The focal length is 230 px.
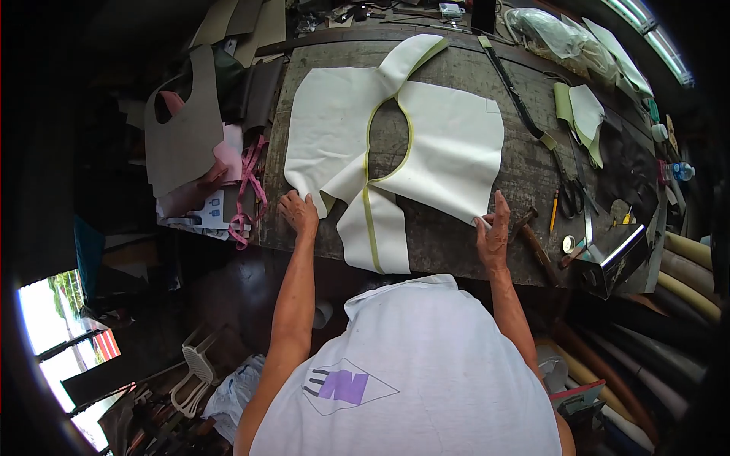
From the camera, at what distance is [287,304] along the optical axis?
0.392 m

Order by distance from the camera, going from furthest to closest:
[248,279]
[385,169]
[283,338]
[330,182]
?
[248,279]
[385,169]
[330,182]
[283,338]

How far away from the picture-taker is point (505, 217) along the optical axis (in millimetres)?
421

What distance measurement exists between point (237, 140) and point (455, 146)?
637mm

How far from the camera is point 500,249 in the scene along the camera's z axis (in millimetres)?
423

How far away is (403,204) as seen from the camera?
569mm

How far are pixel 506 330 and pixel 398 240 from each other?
326mm

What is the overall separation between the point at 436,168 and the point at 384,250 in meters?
0.237

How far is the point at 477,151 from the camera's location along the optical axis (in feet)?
1.660

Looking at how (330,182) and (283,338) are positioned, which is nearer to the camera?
(283,338)

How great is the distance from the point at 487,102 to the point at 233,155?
2.482 feet

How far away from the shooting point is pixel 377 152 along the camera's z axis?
0.558m

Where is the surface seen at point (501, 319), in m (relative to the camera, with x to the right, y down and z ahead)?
(0.260, 0.162, 0.403)

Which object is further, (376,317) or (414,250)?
(414,250)

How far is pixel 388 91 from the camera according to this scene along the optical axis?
1.712 feet

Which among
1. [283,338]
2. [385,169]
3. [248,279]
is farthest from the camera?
[248,279]

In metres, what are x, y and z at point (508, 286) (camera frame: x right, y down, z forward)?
(0.276, 0.095, 0.414)

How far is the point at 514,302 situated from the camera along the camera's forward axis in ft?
1.302

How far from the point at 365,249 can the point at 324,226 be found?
126 mm

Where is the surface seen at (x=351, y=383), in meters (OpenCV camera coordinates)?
(-0.023, 0.153, 0.215)

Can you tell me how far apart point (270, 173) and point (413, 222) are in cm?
41.9

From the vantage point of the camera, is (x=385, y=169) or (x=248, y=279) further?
(x=248, y=279)

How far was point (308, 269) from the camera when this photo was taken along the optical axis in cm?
46.9
